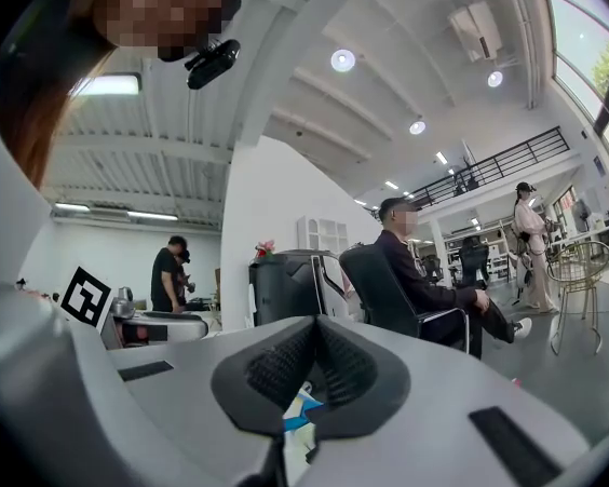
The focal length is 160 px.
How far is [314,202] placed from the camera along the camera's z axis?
3190mm

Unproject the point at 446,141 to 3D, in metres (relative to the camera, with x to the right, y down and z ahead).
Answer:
(5.124, -3.672, 4.099)

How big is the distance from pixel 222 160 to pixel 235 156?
0.509 metres

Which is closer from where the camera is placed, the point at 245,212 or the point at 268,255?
the point at 268,255

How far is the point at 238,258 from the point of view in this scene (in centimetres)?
146.2

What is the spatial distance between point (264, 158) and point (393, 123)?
5.752 meters

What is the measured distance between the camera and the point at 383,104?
430.0cm

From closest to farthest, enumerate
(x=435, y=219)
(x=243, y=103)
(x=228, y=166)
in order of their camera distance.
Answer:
(x=243, y=103), (x=228, y=166), (x=435, y=219)

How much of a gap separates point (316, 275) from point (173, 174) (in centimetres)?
298.6

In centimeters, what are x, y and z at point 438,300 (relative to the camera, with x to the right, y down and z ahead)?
(55.8, 24.8, 54.6)

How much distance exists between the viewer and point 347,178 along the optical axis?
7.551 meters

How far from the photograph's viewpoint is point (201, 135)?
169.9 cm

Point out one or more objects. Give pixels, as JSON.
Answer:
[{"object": "balcony railing", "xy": [506, 167]}]

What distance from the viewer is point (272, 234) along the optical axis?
2.573 m

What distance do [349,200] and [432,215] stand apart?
11.957ft

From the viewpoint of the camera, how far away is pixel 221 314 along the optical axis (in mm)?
1307

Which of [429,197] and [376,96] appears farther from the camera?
[429,197]

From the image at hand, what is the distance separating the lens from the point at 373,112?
4.722 metres
